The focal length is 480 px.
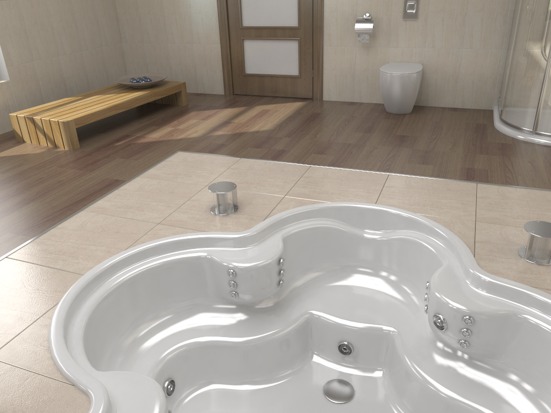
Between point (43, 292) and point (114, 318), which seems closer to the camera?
point (43, 292)

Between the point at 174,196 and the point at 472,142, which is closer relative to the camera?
the point at 174,196

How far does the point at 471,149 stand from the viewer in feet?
10.7

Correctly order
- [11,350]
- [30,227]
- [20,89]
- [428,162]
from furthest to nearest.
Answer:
1. [20,89]
2. [428,162]
3. [30,227]
4. [11,350]

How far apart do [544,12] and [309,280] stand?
7.65 ft

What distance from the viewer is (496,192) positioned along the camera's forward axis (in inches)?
104

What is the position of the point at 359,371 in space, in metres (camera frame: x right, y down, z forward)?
(0.41, 0.80, 2.33)

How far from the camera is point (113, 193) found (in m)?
2.79

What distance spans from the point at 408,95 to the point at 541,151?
1.15 m

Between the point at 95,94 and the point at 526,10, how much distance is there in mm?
3450

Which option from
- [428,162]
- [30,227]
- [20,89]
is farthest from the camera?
[20,89]

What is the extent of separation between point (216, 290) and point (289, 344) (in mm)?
438

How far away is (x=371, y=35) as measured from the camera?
167 inches

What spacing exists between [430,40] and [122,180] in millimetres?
2823

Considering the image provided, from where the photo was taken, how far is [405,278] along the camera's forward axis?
8.04 ft

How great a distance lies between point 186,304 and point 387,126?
2.27 meters

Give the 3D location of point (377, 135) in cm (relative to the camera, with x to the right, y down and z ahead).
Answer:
(77, -54, 361)

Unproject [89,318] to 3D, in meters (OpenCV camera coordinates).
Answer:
(-0.73, 0.44, 1.88)

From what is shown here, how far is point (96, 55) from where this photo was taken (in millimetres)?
4877

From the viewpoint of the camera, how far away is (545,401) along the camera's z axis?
1.77 m

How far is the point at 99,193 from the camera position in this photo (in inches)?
111

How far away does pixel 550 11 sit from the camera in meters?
3.05
